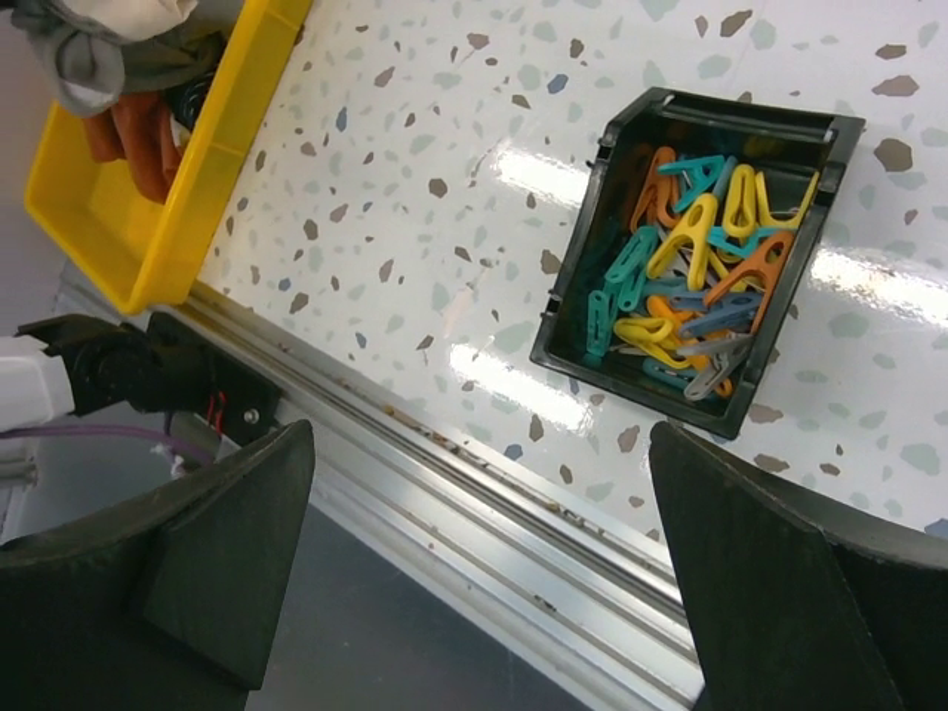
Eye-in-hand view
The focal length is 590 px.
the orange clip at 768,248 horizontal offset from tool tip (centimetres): 15 right
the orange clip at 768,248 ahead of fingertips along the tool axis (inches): 7
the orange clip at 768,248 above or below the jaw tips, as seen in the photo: above
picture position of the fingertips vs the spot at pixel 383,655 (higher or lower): higher
